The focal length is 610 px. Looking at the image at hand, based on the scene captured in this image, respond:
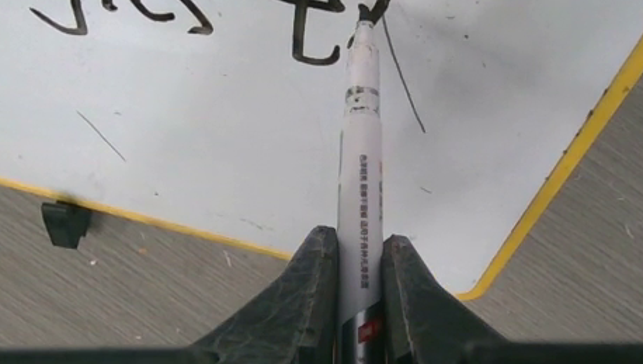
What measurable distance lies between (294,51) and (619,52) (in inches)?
4.01

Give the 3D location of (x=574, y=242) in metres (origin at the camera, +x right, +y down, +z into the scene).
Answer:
(0.140, 0.033, 0.325)

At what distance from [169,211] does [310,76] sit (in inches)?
5.36

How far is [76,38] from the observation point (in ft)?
0.749

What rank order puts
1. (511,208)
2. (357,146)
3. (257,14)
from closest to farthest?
(357,146), (257,14), (511,208)

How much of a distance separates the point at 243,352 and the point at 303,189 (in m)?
0.191

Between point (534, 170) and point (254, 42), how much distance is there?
0.110m

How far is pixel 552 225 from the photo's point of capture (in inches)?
12.83

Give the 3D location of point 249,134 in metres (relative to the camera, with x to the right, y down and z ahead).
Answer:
(-0.028, -0.019, 0.247)

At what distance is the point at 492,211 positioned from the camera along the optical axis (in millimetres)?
245

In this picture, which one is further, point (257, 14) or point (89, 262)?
point (89, 262)

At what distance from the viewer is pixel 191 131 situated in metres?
0.256

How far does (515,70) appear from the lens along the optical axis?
0.607ft

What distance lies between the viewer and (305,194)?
0.892ft

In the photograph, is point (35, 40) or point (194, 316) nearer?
point (35, 40)

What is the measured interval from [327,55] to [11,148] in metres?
0.181

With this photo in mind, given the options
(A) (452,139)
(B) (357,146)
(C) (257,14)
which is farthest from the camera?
(A) (452,139)

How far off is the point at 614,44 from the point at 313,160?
0.125m

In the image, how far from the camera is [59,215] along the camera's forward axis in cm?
32.2

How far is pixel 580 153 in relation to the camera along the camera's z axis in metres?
0.205

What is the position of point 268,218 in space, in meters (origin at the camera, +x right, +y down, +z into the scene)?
(-0.025, 0.017, 0.296)

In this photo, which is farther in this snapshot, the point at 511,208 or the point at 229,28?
the point at 511,208

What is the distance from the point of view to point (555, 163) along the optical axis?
8.38 inches
